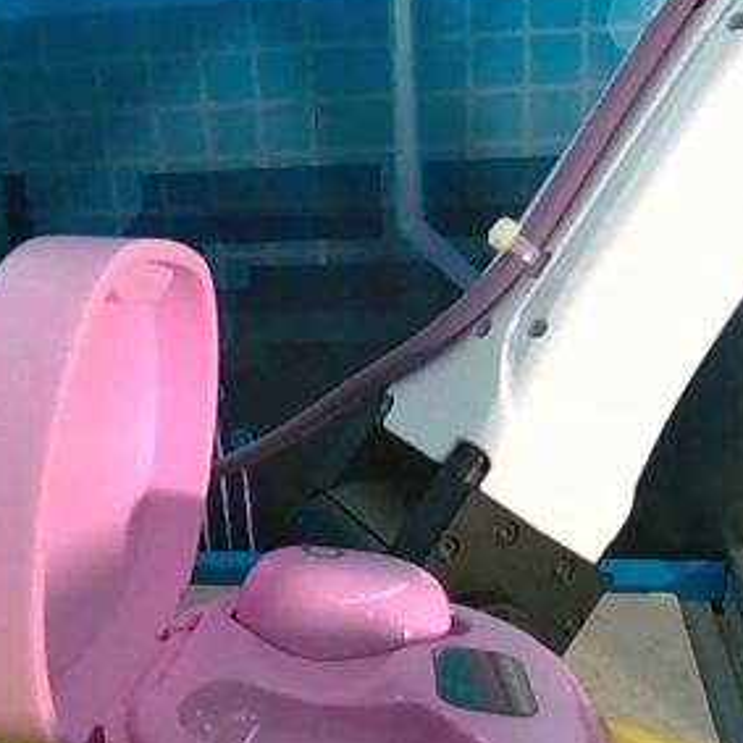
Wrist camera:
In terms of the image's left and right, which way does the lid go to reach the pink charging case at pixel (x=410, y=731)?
right
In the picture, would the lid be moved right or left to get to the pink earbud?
right
